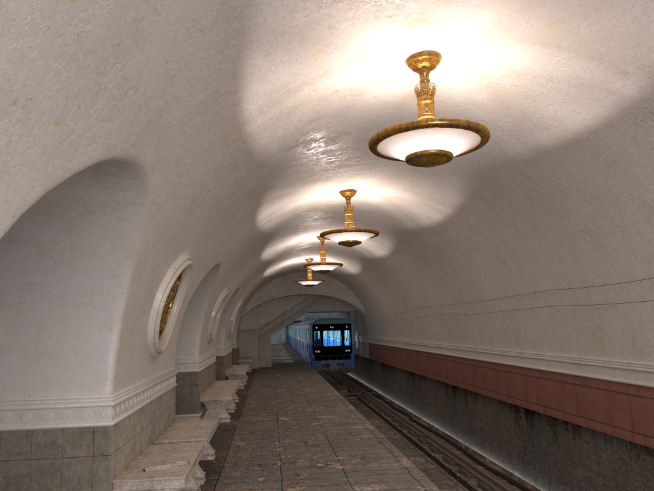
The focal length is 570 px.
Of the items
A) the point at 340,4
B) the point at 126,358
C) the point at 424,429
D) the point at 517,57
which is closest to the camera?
the point at 340,4

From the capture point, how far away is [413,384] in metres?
17.3

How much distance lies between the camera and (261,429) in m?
9.84

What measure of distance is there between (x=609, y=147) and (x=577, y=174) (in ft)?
2.42

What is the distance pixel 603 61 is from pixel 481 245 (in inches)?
210

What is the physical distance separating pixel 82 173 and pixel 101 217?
610mm

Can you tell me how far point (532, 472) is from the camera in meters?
9.48

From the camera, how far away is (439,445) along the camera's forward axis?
40.1ft

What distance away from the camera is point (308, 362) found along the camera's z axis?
95.8ft

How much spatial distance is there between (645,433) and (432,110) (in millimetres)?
4582

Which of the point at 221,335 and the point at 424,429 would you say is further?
the point at 221,335

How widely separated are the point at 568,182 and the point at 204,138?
4.10 meters

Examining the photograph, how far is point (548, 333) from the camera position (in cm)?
856

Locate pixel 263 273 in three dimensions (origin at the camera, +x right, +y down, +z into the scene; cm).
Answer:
(-207, 93, 1847)

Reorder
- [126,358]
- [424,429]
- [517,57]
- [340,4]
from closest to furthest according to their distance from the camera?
[340,4] < [517,57] < [126,358] < [424,429]

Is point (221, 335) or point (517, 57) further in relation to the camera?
point (221, 335)

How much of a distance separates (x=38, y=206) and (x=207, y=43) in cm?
202

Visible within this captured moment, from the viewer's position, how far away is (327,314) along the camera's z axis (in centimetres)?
3890

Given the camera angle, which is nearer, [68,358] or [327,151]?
[68,358]

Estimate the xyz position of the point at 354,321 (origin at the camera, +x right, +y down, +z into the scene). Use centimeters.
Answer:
(140, 380, 2845)

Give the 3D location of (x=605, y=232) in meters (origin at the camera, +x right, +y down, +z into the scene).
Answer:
(3.15, -0.15, 6.39)

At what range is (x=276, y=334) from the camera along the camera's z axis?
60711mm

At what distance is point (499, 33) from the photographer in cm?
444
